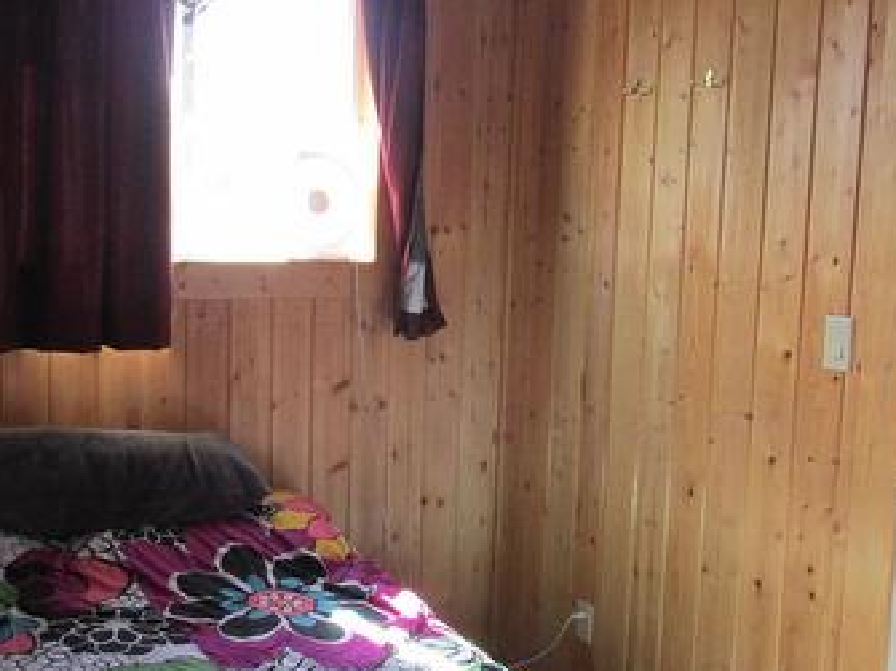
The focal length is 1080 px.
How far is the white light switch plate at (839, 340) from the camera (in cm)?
225.6
